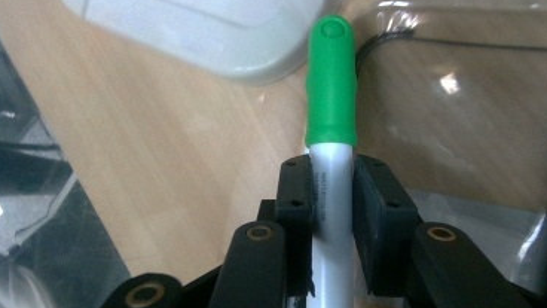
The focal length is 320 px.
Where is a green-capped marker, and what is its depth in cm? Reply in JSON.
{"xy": [332, 79], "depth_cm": 9.9}
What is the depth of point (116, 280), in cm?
18.8
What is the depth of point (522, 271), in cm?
12.3
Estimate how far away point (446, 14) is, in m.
0.128
